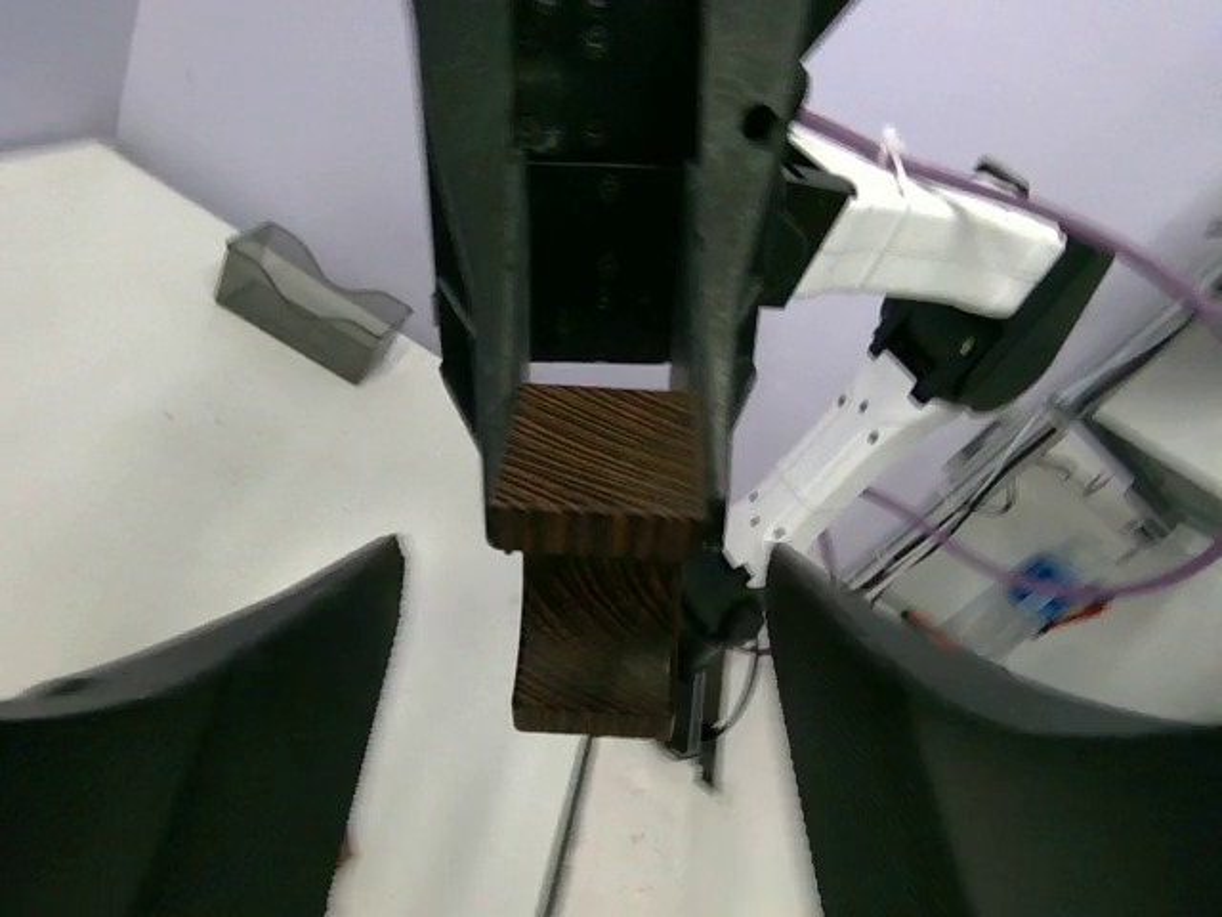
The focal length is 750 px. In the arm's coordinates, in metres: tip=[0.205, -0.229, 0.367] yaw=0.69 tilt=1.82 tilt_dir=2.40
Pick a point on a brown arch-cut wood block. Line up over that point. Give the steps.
Brown arch-cut wood block: at (596, 495)
Spot straight below the gripper: (578, 552)
Offset right in the picture: about -0.011 m (measured parallel to the ground, though from here the point appears right of the landing spot)
Offset up in the picture: about -0.020 m (measured parallel to the ground, though from here the point appears above the landing spot)
Picture right, in the arm's axes = (cos(yaw), sin(yaw)) = (cos(0.69), sin(0.69)) = (0.771, 0.637)
Picture up, in the arm's axes = (-sin(yaw), cos(yaw)) = (-0.637, 0.771)
Move = offset right * picture right + offset up * picture up = -0.011 * (0.771, 0.637) + (-0.020) * (-0.637, 0.771) = (0.004, -0.022) m
Target = tip + move = (0.205, -0.229) + (0.004, -0.022) = (0.209, -0.251) m
Length of the move = sqrt(0.004^2 + (-0.022)^2) = 0.022 m
Lined up already (within 0.02 m)? 0.022 >= 0.02, so no
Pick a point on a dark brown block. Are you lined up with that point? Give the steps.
Dark brown block: at (600, 619)
Spot straight below the gripper: (578, 552)
Offset right in the picture: about 0.003 m
Offset up in the picture: about -0.020 m
Picture right, in the arm's axes = (cos(yaw), sin(yaw)) = (cos(0.69), sin(0.69)) = (0.771, 0.637)
Picture up, in the arm's axes = (-sin(yaw), cos(yaw)) = (-0.637, 0.771)
Move = offset right * picture right + offset up * picture up = 0.003 * (0.771, 0.637) + (-0.020) * (-0.637, 0.771) = (0.015, -0.014) m
Target = tip + move = (0.205, -0.229) + (0.015, -0.014) = (0.220, -0.243) m
Length of the move = sqrt(0.015^2 + (-0.014)^2) = 0.021 m
Lined up (within 0.02 m)? 0.021 >= 0.02, so no
